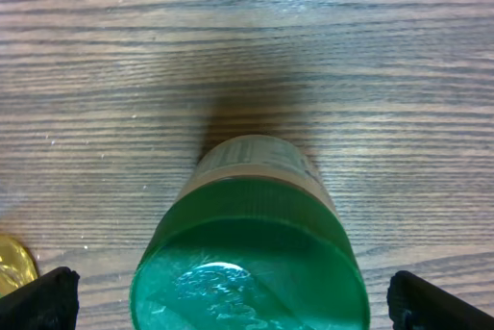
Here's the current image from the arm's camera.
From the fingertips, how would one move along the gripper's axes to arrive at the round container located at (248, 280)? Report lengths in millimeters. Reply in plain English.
2 millimetres to the right, 19 millimetres up and 18 millimetres back, relative to the hand.
